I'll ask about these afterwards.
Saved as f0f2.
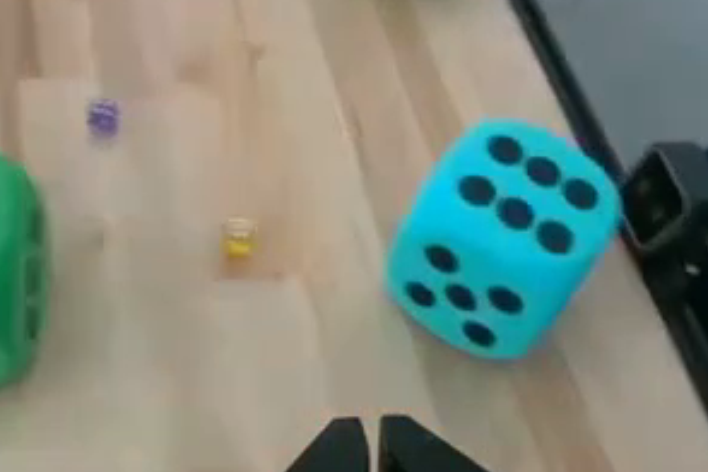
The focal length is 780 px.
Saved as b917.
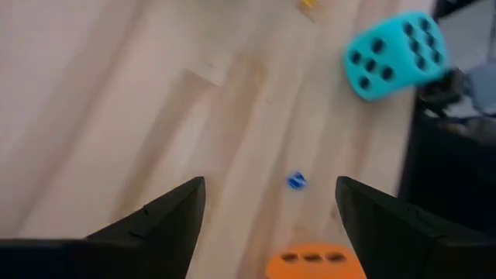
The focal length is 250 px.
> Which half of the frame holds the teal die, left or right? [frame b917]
right
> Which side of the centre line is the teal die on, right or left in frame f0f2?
right
